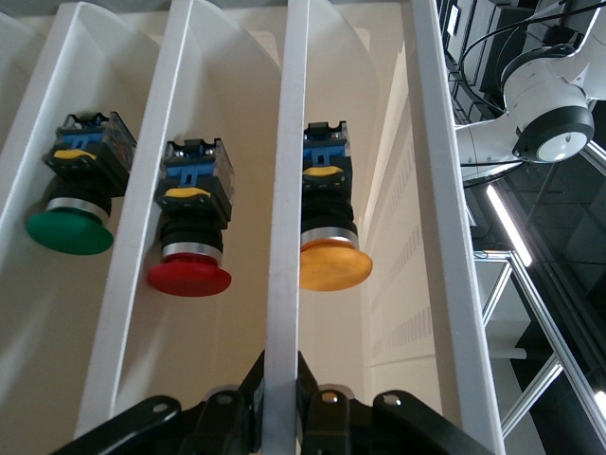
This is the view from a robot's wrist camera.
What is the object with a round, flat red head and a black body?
A push button

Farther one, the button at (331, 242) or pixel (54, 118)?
pixel (54, 118)

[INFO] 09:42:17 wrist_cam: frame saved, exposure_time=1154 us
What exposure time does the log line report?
1154 us

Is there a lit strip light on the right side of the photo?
Yes, a bright strip light is lit on the right side.

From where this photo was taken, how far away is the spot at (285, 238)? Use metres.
about 0.147 metres

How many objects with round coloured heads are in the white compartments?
Three

